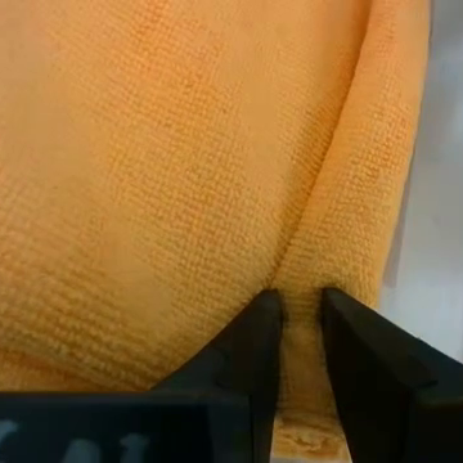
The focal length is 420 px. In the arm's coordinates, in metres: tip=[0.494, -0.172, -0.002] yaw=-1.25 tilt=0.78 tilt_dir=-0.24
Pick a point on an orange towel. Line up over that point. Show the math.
Orange towel: pixel (301, 278)
Where the gripper would land: (295, 308)
Gap right in the image ≈ -0.001 m
Gap up in the image ≈ 0.007 m
Image right, in the arm's axes = (cos(yaw), sin(yaw)) = (cos(-1.25), sin(-1.25)) = (0.315, -0.949)
Image up, in the arm's axes = (-sin(yaw), cos(yaw)) = (0.949, 0.315)
Move = gap right × image right + gap up × image up = -0.001 × (0.315, -0.949) + 0.007 × (0.949, 0.315) = (0.006, 0.003) m
New position = tip + move = (0.494, -0.172) + (0.006, 0.003) = (0.500, -0.169) m
Length of the move = √(0.006² + 0.003²) = 0.007 m
Lined up to begin with (within 0.02 m)? 0.007 < 0.02, so yes
